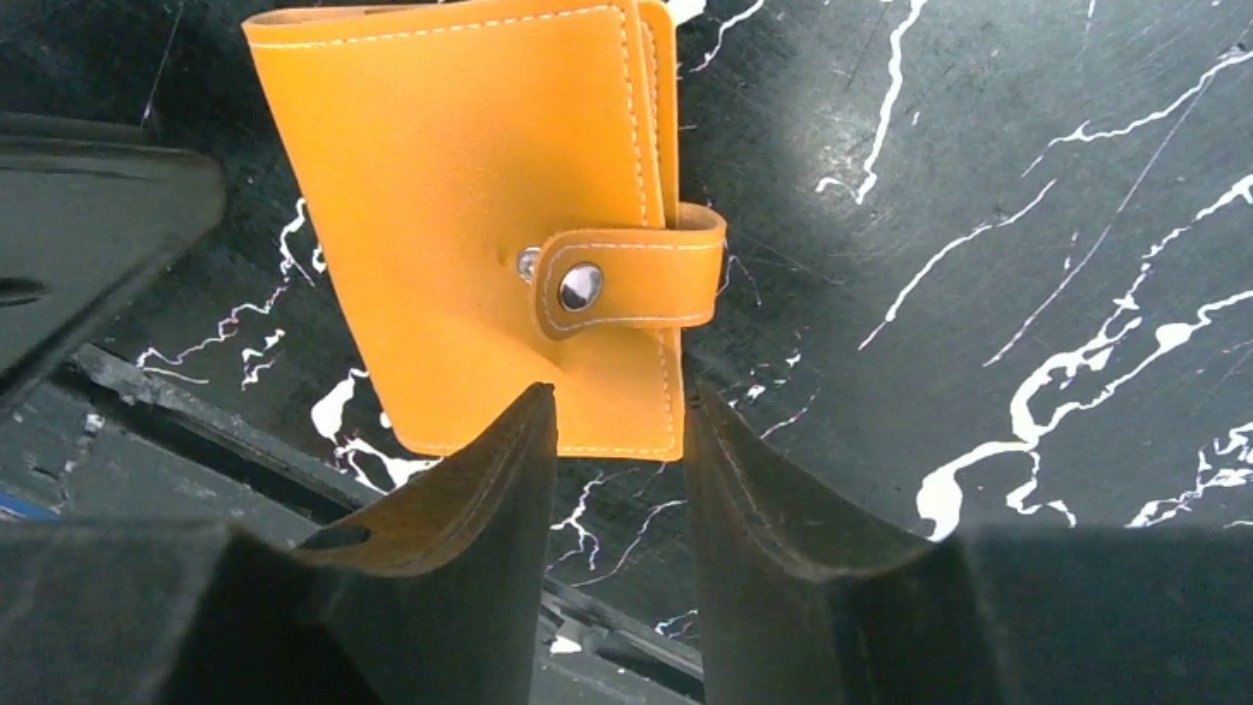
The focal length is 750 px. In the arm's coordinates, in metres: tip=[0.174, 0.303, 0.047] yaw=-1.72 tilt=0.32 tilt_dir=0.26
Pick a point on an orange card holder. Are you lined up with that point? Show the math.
Orange card holder: at (476, 112)
Where the gripper would land: (623, 363)
Gap right in the picture ≈ -0.025 m
Gap up in the picture ≈ 0.053 m
Picture right, in the arm's axes = (cos(yaw), sin(yaw)) = (cos(-1.72), sin(-1.72)) = (-0.149, -0.989)
Picture up, in the arm's axes = (-sin(yaw), cos(yaw)) = (0.989, -0.149)
Move = gap right * picture right + gap up * picture up = -0.025 * (-0.149, -0.989) + 0.053 * (0.989, -0.149) = (0.056, 0.017) m
Goal = tip + move = (0.174, 0.303) + (0.056, 0.017) = (0.230, 0.320) m
Distance to move = sqrt(0.056^2 + 0.017^2) = 0.059 m
Lined up (within 0.02 m)? 0.059 >= 0.02, so no
